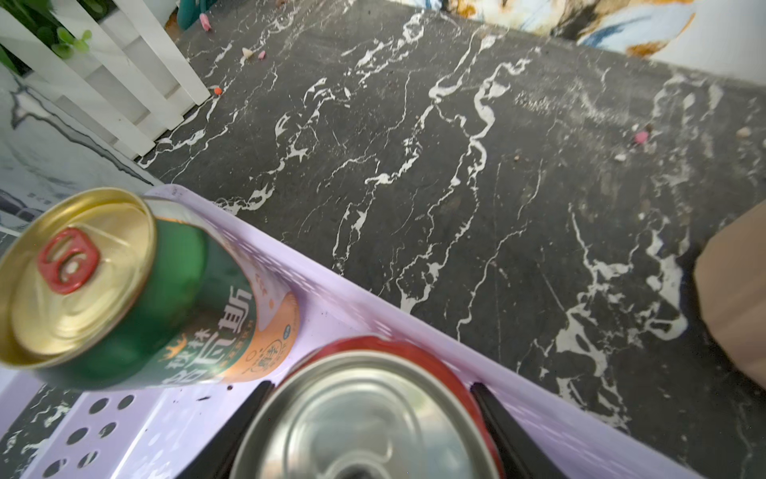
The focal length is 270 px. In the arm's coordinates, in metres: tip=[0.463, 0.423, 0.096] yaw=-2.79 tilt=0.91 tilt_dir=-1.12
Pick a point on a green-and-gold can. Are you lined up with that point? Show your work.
Green-and-gold can: at (137, 301)
Where the gripper would land if lowered straight down: (388, 388)
Offset right in the image ≈ -0.070 m
Offset up in the image ≈ 0.025 m
Image right, in the arm's axes = (cos(yaw), sin(yaw)) = (cos(-2.79), sin(-2.79)) = (-0.939, -0.344)
Image up, in the arm's axes = (-sin(yaw), cos(yaw)) = (0.344, -0.939)
Move = offset right * image right + offset up * image up = -0.070 * (-0.939, -0.344) + 0.025 * (0.344, -0.939) = (0.074, 0.001) m
Goal = tip + move = (0.463, 0.423) + (0.074, 0.001) = (0.537, 0.424) m
Distance to move = sqrt(0.074^2 + 0.001^2) = 0.074 m
Lined up (within 0.02 m)? 0.074 >= 0.02, so no
